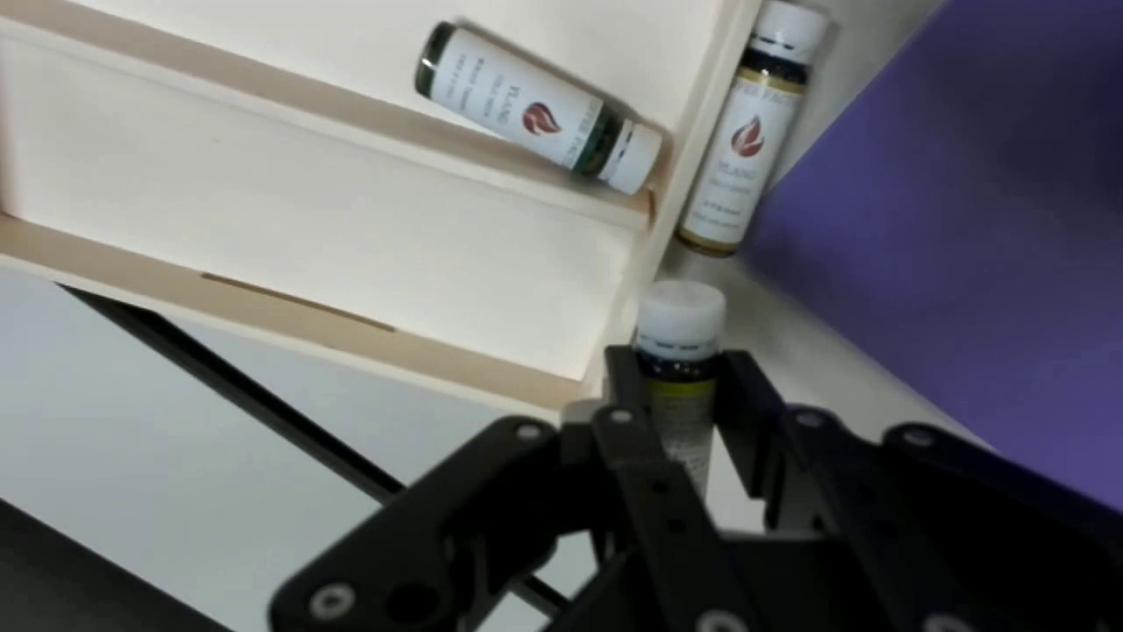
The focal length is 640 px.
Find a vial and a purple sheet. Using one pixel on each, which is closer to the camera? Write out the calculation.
Vial: pixel (474, 77), depth ~ 19.3 cm
Purple sheet: pixel (937, 229), depth ~ 22.6 cm
Depths: 19.3 < 22.6
Closer to the camera: vial
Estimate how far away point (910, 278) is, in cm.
23.6
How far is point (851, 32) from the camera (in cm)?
20.0
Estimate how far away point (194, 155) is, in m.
0.236
